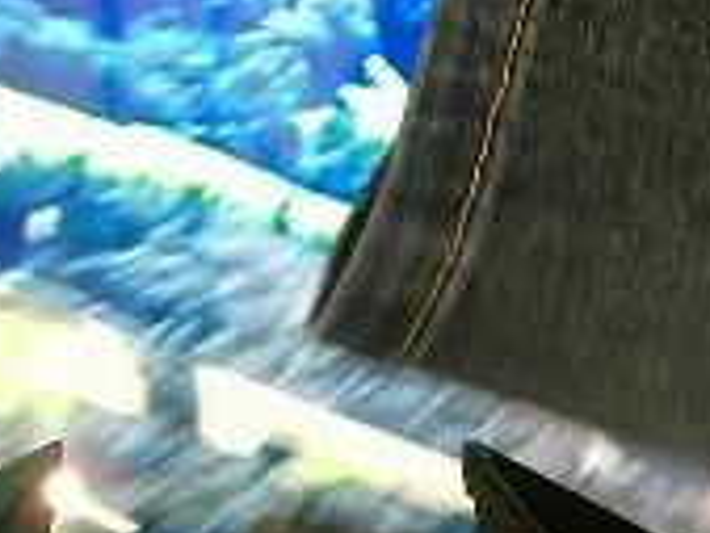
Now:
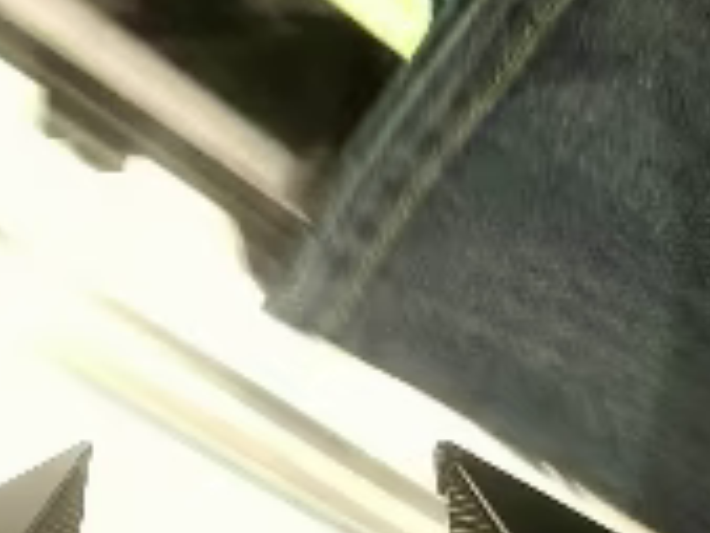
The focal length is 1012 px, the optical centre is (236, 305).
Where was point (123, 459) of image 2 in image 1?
out of view
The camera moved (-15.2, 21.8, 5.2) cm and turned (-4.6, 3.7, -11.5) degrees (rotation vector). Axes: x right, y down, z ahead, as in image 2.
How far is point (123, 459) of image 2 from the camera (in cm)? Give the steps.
In image 1: out of view, so can't triangulate
Estimated depth ≈ 29.2 cm
